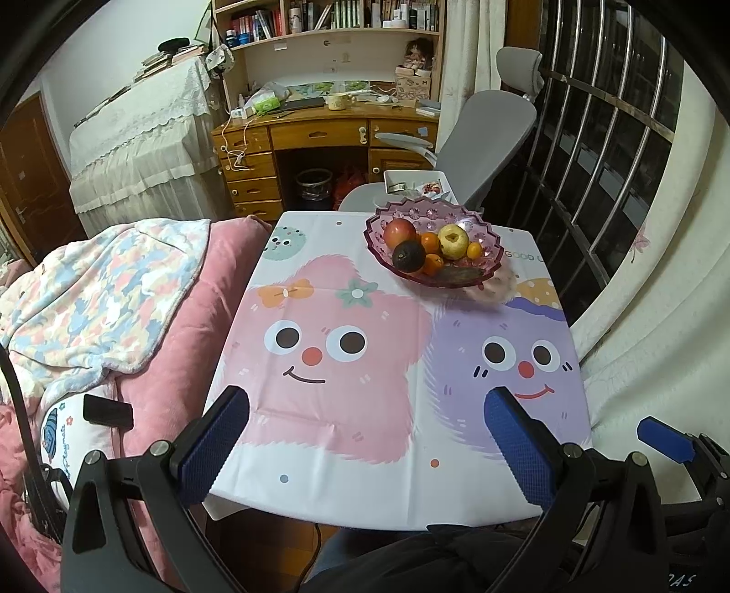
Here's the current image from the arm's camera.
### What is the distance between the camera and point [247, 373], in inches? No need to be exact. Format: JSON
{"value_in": 17}

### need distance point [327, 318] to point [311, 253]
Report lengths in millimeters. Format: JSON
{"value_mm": 176}

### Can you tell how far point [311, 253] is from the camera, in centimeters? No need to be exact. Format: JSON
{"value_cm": 59}

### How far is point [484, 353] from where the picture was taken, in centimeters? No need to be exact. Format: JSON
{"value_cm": 44}

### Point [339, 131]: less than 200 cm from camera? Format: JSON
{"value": true}

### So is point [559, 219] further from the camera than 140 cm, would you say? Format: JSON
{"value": false}

